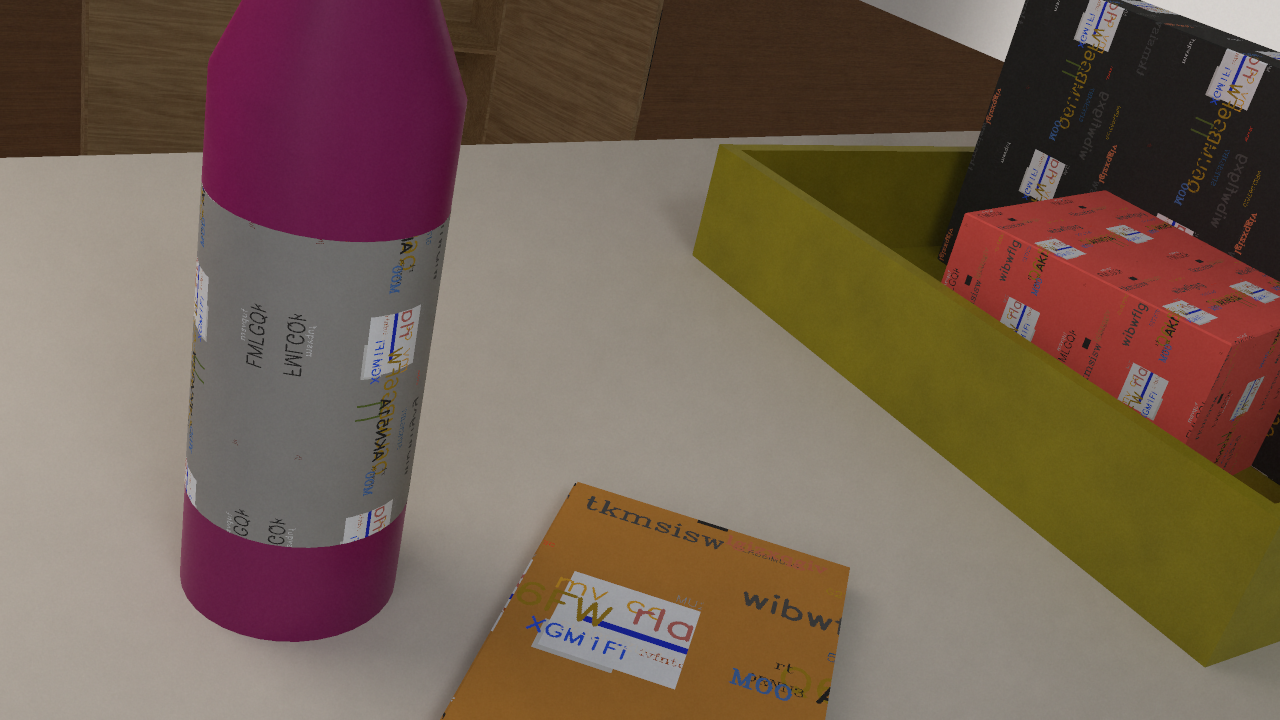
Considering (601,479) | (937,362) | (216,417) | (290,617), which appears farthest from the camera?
(937,362)

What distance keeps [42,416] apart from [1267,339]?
55.4 cm

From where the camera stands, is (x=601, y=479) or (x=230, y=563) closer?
(x=230, y=563)

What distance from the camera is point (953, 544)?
1.909 ft

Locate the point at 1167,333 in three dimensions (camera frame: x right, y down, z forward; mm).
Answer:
(250, -13, 611)

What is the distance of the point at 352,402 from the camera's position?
0.401m

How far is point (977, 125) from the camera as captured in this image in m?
4.798

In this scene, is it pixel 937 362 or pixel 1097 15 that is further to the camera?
pixel 1097 15

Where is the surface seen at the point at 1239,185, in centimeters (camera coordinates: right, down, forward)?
(32.7, -9.5, 70.4)

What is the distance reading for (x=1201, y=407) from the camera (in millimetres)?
605

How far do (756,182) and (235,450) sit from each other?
1.402ft

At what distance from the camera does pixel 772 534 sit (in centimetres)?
55.8

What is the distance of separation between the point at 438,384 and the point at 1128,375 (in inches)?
13.17

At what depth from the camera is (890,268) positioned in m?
0.673

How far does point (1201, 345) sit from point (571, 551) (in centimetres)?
31.6

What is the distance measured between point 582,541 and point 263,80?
227mm

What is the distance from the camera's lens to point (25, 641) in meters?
0.414

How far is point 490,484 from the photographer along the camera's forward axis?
0.547 metres

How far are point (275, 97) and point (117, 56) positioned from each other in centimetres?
220.7

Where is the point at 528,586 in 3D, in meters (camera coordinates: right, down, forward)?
(-0.041, 0.083, 0.475)

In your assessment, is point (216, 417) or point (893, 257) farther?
point (893, 257)

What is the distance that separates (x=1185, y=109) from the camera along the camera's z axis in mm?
728

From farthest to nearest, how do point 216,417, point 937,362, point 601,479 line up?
point 937,362, point 601,479, point 216,417
